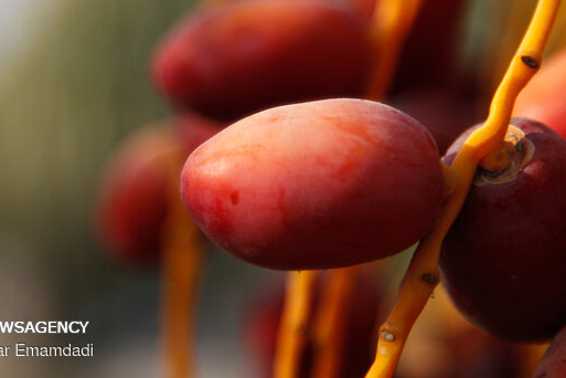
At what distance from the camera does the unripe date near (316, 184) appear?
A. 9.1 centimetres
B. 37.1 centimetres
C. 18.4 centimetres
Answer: C. 18.4 centimetres
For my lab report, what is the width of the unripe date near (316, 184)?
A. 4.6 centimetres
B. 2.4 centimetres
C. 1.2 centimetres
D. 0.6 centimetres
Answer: B. 2.4 centimetres
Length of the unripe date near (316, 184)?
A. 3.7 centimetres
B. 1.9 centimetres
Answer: A. 3.7 centimetres
